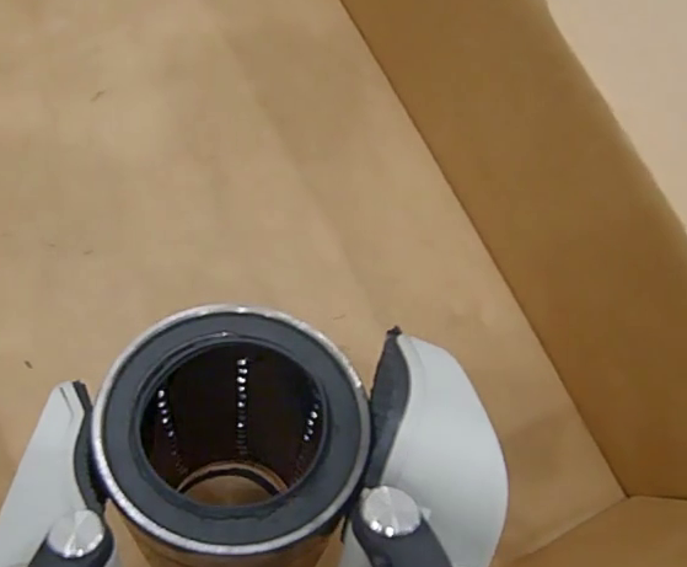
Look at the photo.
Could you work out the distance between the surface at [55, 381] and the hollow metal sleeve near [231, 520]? 10.7 cm
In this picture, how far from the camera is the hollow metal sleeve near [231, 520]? 9.3 cm
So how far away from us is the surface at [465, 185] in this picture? 20.2 cm
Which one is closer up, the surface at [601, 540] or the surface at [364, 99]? the surface at [601, 540]
